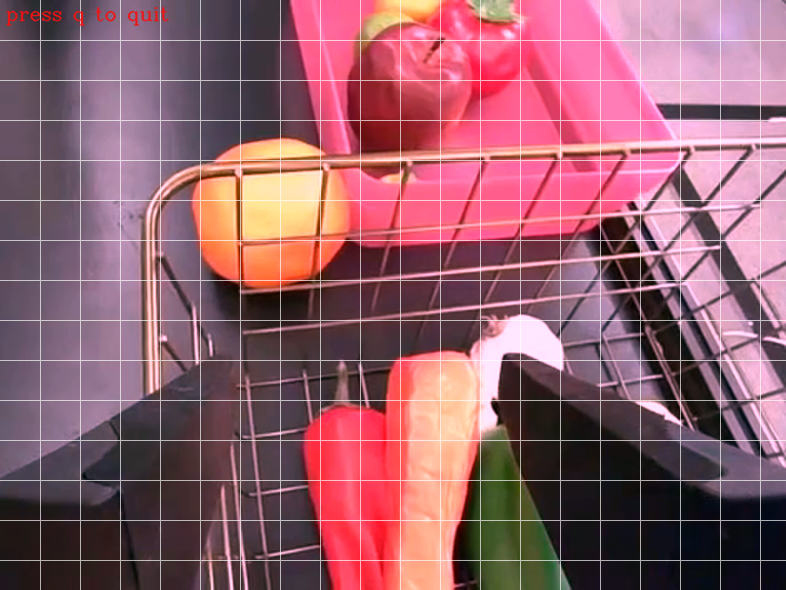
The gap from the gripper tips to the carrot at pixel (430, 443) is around 101 millimeters.
